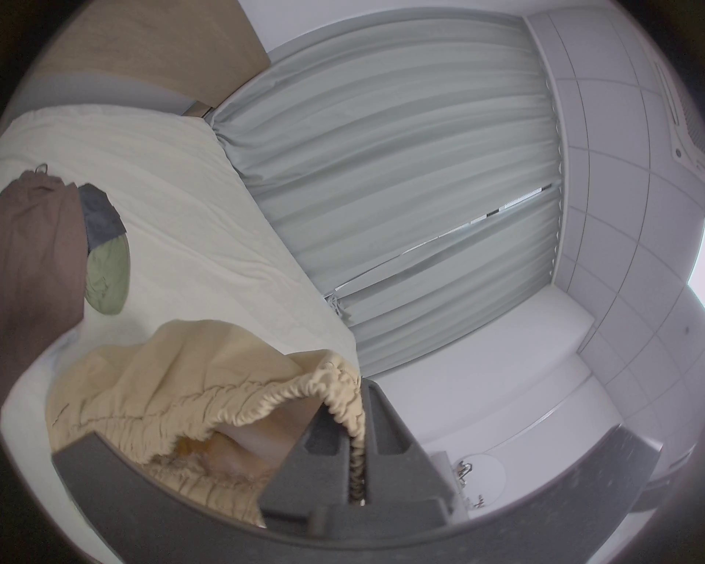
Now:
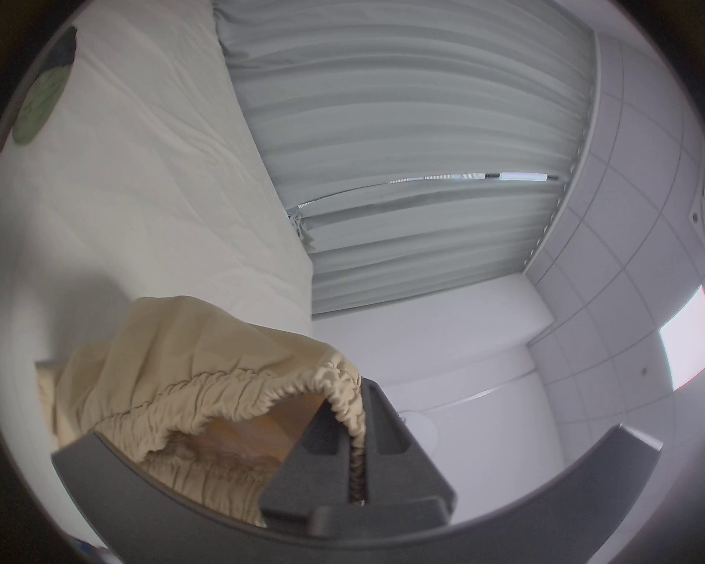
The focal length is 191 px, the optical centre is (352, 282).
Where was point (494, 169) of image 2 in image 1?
[492, 208]
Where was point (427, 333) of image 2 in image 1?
[475, 373]
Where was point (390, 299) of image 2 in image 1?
[432, 349]
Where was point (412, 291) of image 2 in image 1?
[451, 336]
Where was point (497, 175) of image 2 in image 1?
[496, 211]
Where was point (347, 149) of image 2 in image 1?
[364, 236]
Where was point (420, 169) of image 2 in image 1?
[428, 233]
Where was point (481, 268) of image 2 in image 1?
[510, 295]
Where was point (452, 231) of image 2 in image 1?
[472, 274]
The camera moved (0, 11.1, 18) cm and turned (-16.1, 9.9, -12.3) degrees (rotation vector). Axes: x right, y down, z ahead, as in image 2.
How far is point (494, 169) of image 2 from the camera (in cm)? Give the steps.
In image 1: (492, 208)
Lens distortion: too large to triangulate
Depth ≈ 103.9 cm
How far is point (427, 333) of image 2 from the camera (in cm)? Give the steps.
In image 1: (475, 373)
Lens distortion: too large to triangulate
Depth ≈ 193.6 cm
